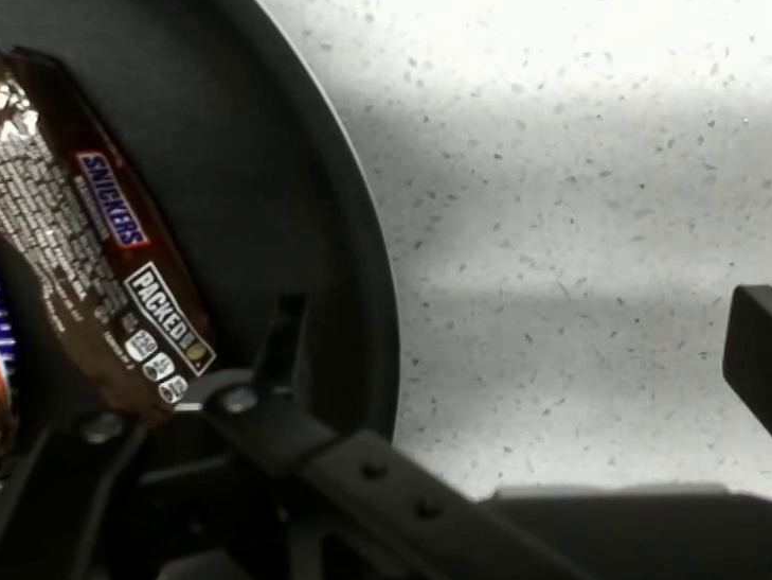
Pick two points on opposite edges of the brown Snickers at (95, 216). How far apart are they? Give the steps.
Physical size ~ 3.9 cm
Endpoints: (23, 260), (144, 187)
Apparent size = sqrt((144 - 23)**2 + (260 - 187)**2) = 141 px
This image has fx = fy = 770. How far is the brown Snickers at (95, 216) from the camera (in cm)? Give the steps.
Depth = focal length * physical size / apparent size = 770 * 3.9 / 141 = 21.3 cm
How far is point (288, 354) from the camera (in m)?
0.131
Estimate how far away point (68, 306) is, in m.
0.214
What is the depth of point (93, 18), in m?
0.217
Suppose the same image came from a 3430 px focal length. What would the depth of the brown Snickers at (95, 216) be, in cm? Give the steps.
Depth = focal length * physical size / apparent size = 3430 * 3.9 / 141 = 94.9 cm
